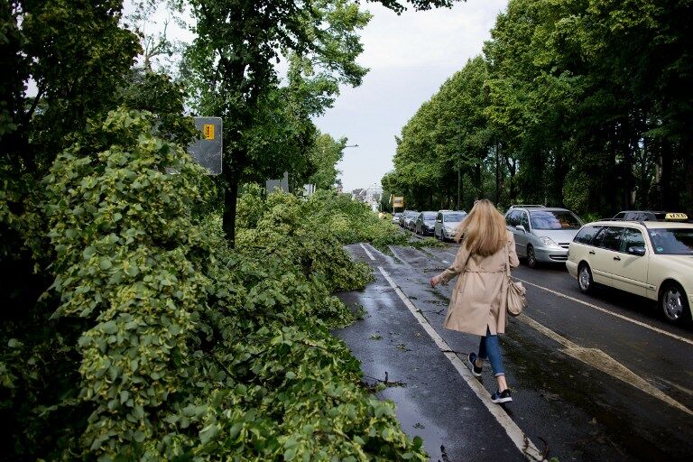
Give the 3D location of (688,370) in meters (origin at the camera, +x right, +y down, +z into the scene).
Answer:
(3.96, 1.61, 5.73)

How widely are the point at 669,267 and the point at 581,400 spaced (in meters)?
4.56

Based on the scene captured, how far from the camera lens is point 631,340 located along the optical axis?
6.98 metres

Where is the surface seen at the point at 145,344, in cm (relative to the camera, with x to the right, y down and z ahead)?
(-113, 64, 279)

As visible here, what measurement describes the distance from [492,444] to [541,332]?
3.88m

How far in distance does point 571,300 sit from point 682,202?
1322 centimetres

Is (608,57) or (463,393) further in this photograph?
(608,57)

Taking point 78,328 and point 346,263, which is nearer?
point 78,328

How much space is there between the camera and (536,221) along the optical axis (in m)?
16.1

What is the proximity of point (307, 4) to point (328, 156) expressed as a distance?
60.1 meters

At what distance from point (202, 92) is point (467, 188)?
2262 inches

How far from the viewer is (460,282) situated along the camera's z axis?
5.05m

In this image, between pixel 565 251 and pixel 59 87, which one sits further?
pixel 565 251

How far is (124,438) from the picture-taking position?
2.80m

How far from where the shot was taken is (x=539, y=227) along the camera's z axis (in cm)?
1579

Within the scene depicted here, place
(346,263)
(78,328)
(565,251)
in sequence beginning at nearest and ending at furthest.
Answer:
1. (78,328)
2. (346,263)
3. (565,251)

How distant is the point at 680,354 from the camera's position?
6.37 metres

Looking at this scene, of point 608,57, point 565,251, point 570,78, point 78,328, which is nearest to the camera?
point 78,328

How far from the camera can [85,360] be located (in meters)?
2.74

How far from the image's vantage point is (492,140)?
145 ft

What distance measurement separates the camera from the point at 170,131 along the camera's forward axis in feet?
16.6

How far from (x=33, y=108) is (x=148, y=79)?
1254 millimetres

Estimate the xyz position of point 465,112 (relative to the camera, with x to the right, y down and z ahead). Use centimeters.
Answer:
(1117, -1117, 4669)
